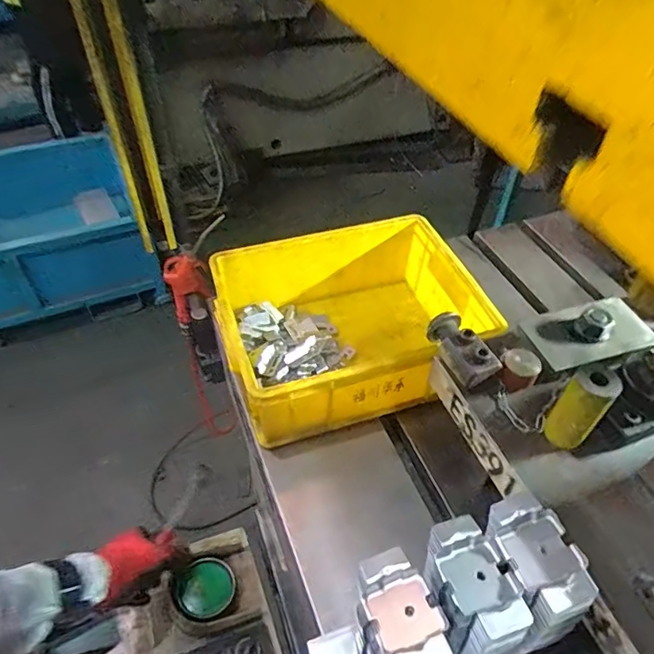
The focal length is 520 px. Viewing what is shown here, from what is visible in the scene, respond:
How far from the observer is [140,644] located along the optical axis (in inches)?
51.39

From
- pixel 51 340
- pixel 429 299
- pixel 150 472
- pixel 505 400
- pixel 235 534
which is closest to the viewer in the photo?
pixel 505 400

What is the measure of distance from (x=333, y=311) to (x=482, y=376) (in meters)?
0.319

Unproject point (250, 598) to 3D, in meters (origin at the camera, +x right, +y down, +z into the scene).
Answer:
(-0.101, 0.357, 0.679)

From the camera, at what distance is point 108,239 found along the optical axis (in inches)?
77.35

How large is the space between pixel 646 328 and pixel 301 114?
93.64 inches

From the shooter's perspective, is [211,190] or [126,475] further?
[211,190]

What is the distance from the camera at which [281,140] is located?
106.52 inches

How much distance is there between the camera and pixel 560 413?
513 mm

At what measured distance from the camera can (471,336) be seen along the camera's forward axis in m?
0.585

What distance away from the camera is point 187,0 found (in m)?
1.913

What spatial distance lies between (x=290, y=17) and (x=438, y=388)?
2.230m

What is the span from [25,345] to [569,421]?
81.85 inches

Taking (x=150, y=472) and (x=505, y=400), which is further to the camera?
(x=150, y=472)

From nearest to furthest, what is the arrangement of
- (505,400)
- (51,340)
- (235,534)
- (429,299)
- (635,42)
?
(635,42)
(505,400)
(235,534)
(429,299)
(51,340)

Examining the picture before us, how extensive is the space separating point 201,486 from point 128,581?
1278 mm

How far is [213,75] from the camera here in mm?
2197

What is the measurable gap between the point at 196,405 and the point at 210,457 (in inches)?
7.87

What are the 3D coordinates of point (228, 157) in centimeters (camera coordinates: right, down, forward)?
(-48.5, -83.8, 255.1)

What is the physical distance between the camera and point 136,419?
194.3cm

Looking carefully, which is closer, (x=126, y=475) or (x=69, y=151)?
(x=126, y=475)

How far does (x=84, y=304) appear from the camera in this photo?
2.068 metres

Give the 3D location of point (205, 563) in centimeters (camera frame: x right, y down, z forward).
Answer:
(-15.5, 30.2, 65.8)
